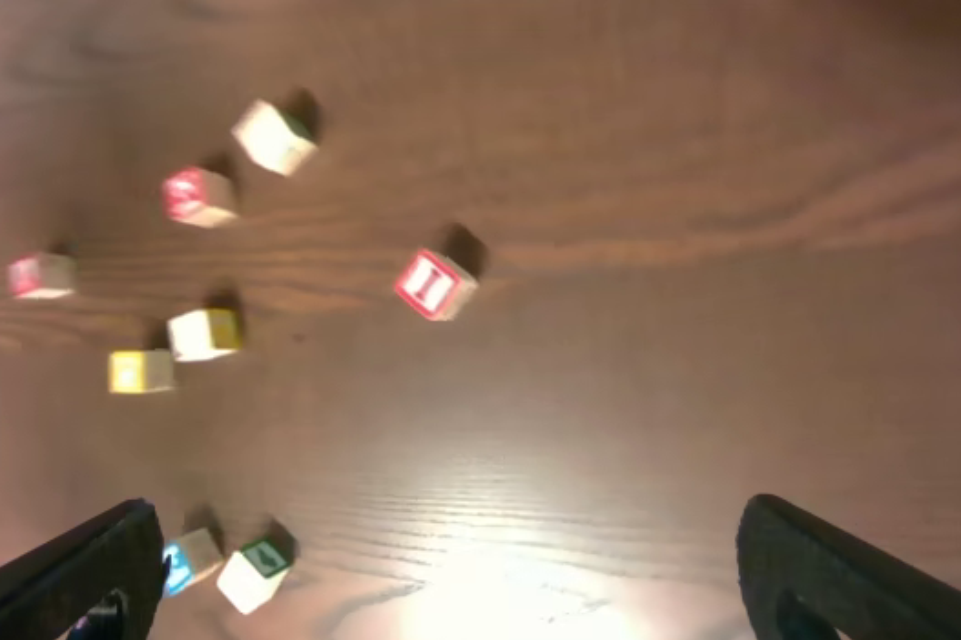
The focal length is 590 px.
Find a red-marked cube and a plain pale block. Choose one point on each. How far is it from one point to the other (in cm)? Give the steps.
Red-marked cube: pixel (197, 190), depth: about 39.9 cm
Plain pale block: pixel (205, 338), depth: about 39.7 cm
Offset across the image: about 10.0 cm
Depth offset = 39.9 - 39.7 = 0.2 cm
Total distance = sqrt(offset across the image^2 + depth offset^2) = sqrt(10.0^2 + 0.2^2) = 10.0 cm
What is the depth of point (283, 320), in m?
0.410
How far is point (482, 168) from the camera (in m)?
0.355
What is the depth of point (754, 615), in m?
0.087
